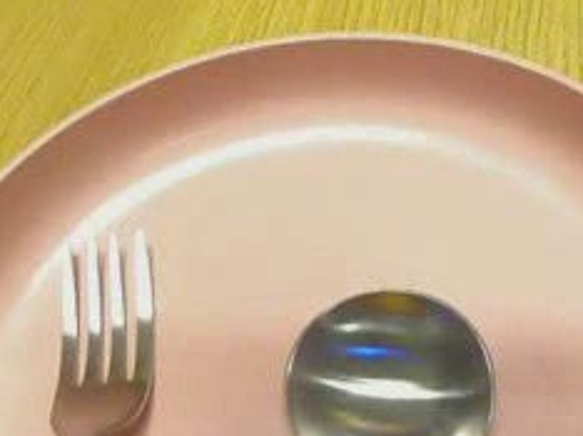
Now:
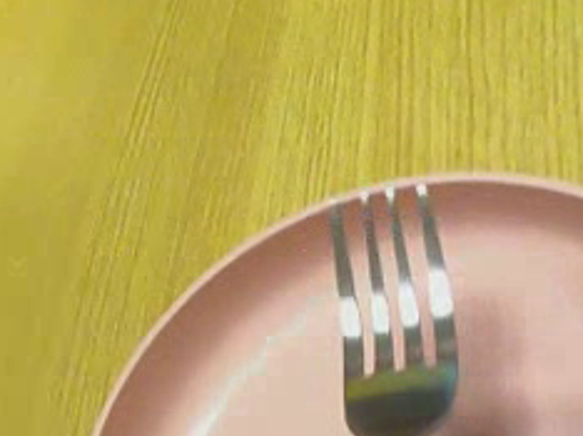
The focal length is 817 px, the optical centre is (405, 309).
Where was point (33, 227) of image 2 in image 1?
out of view
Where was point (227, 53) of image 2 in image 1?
out of view
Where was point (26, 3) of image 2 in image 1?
out of view
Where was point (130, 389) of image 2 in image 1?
out of view
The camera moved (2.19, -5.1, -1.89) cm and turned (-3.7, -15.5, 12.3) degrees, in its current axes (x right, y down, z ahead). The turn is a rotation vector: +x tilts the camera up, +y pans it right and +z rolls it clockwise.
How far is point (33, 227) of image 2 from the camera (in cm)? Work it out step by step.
In image 1: out of view, so can't triangulate
Depth ≈ 30.4 cm
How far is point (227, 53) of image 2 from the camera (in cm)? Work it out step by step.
In image 1: out of view, so can't triangulate
Depth ≈ 30.2 cm
